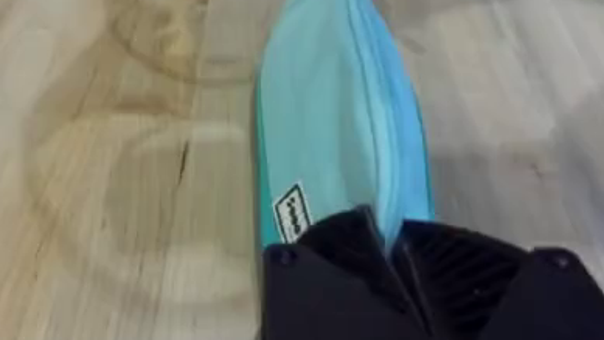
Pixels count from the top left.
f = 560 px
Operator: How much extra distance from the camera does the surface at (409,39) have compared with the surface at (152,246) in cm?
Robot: 15 cm
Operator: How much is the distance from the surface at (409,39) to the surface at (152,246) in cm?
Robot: 25 cm
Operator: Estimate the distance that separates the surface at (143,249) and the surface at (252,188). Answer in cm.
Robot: 7 cm
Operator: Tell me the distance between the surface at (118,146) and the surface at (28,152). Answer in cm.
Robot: 5 cm
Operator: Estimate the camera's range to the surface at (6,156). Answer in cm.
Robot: 29 cm
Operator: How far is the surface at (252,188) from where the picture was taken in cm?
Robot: 30 cm
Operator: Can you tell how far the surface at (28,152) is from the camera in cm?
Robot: 30 cm
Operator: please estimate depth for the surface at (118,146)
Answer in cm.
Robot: 31 cm
